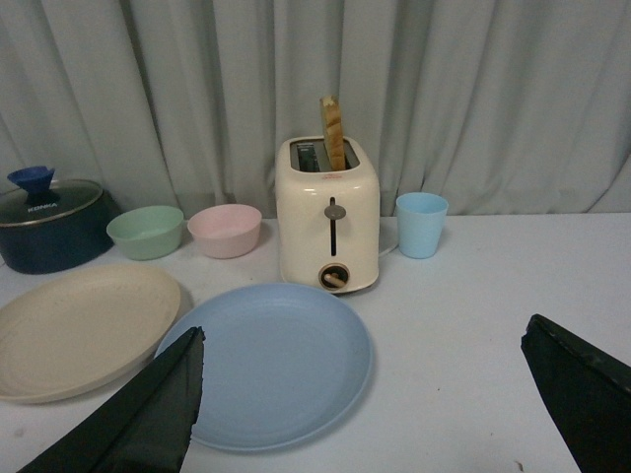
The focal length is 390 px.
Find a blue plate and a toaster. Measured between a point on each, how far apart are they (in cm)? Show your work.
Blue plate: pixel (288, 350), depth ≈ 43.8 cm
Toaster: pixel (327, 207), depth ≈ 44.4 cm
Offset in the image plane ≈ 16.6 cm
Depth offset = 44.4 - 43.8 = 0.6 cm
Distance = √(offset in the image plane² + depth offset²) = √(16.6² + 0.6²) = 16.6 cm
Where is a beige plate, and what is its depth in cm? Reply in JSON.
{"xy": [80, 330], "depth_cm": 47.3}
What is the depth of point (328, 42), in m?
0.549
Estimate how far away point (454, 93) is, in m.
0.575
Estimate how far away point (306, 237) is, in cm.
47.3
